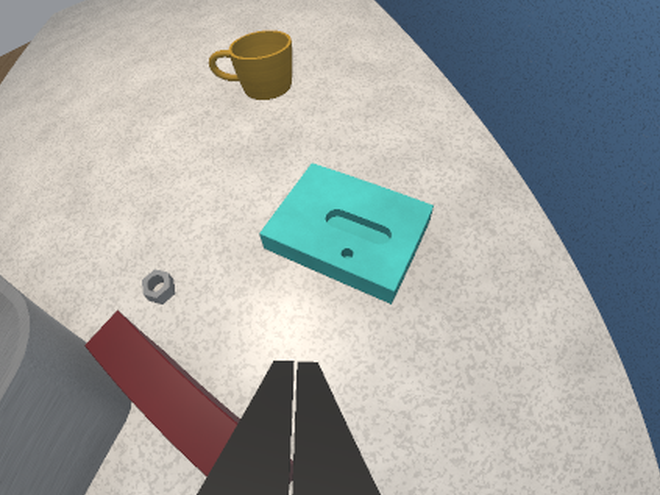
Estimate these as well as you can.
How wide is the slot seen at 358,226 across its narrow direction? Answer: 2 centimeters
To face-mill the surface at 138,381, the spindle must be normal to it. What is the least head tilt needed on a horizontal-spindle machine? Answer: 90 degrees
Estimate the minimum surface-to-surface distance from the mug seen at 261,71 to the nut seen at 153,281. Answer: 26 centimeters
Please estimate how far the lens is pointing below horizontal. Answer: 56 degrees
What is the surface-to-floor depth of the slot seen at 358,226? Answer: 1 centimeter
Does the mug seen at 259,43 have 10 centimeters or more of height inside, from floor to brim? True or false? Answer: false
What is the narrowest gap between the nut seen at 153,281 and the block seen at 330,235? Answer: 9 centimeters
